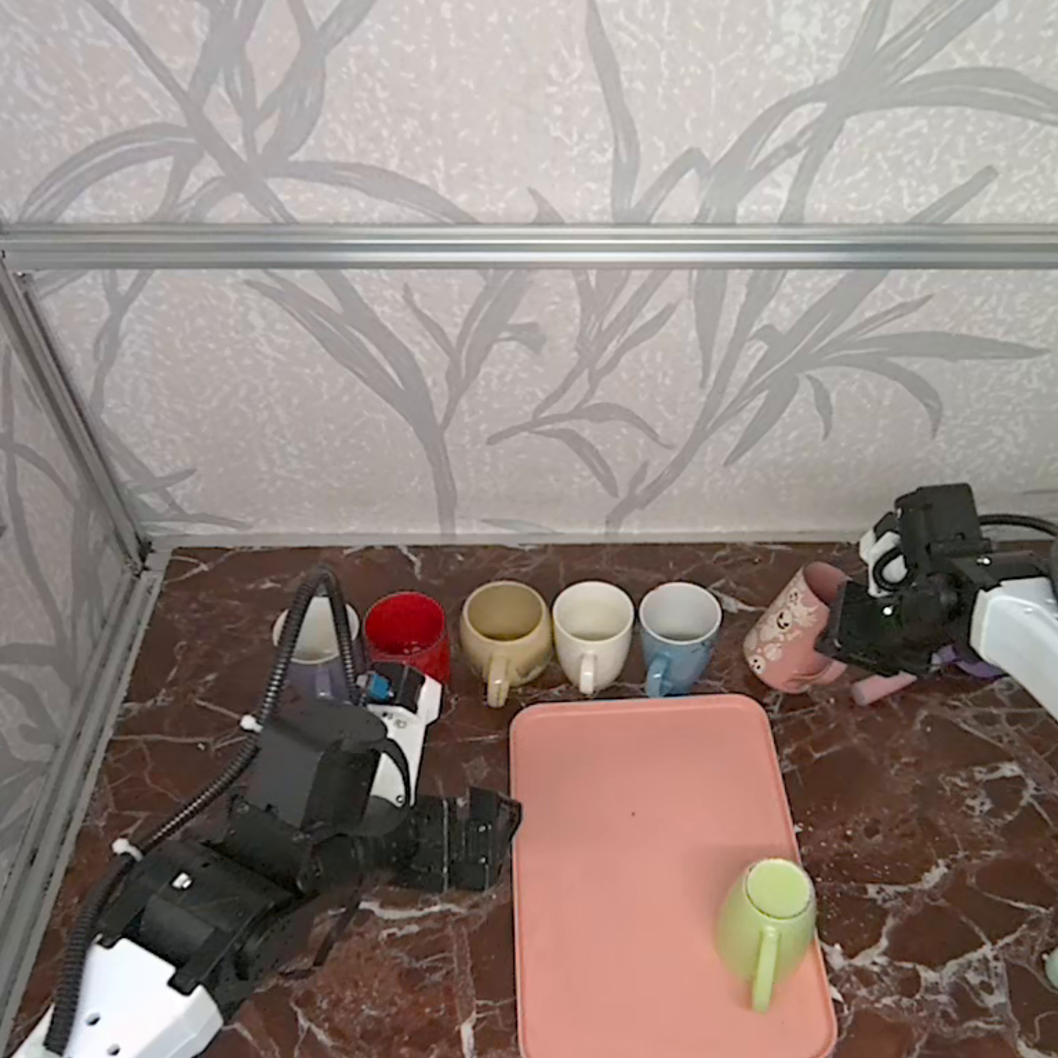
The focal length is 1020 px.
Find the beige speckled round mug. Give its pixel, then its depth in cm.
(500, 625), 110.6 cm
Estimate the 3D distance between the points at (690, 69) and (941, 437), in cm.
51.9
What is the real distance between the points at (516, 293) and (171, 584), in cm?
54.1
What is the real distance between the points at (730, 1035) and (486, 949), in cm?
22.5
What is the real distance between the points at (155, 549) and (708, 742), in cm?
72.4
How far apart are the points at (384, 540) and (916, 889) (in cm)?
72.8
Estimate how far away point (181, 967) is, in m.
0.484
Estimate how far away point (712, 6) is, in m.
0.833
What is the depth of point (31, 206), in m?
0.949
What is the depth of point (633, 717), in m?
1.059
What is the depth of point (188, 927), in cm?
49.8
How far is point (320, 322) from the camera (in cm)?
105.2
